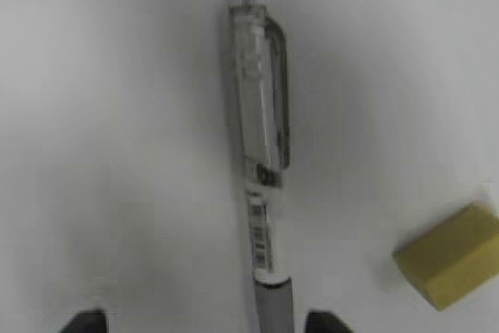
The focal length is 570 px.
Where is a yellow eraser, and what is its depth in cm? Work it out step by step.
Position in the image: (460, 253)
Edge pixels: (439, 221), (481, 284)
Apparent span = √((481 - 439)² + (284 - 221)²) = 76 px
True span ≈ 2.4 cm
Distance from the camera = focal length · true span / apparent span = 570 · 2.4 / 76 = 18.0 cm
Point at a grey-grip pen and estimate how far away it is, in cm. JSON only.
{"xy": [265, 190], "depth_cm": 17.6}
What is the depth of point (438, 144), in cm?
18.5
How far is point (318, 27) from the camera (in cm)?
16.9
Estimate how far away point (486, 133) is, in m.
0.19
